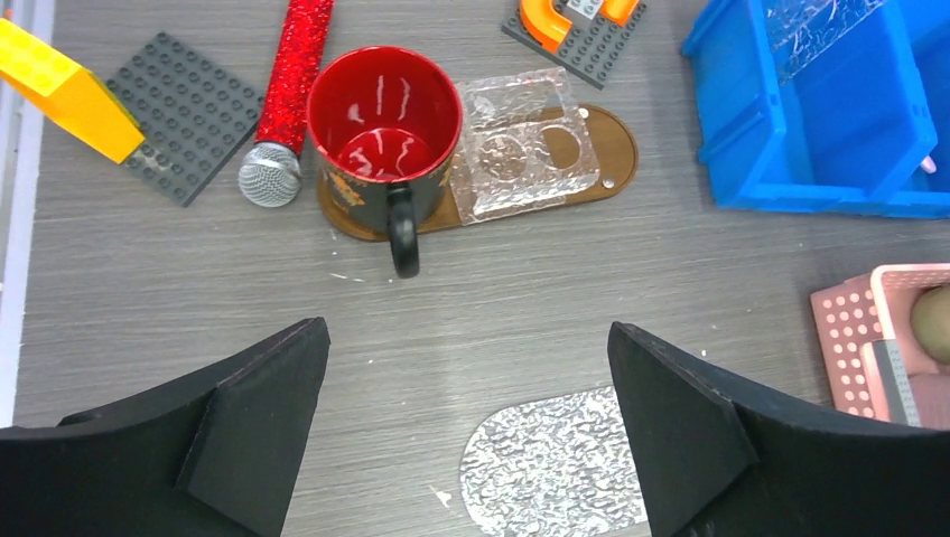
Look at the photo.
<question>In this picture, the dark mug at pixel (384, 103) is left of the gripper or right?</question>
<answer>Confirmed: left.</answer>
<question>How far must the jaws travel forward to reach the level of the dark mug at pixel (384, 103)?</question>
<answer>It's 26.8 cm.</answer>
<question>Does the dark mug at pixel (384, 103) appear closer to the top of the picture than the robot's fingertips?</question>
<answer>Yes.</answer>
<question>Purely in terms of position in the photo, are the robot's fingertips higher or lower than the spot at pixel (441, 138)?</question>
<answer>The robot's fingertips are lower in the photo.</answer>
